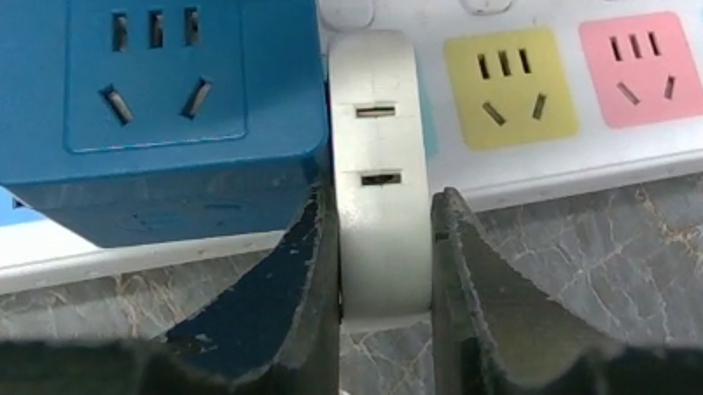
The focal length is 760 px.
In this picture, the blue cube near (x=151, y=72) is positioned, with respect to the white plug near (x=380, y=133), to the left.
Vertical direction of the white plug near (x=380, y=133) from the blue cube near (x=151, y=72) in the frame: down
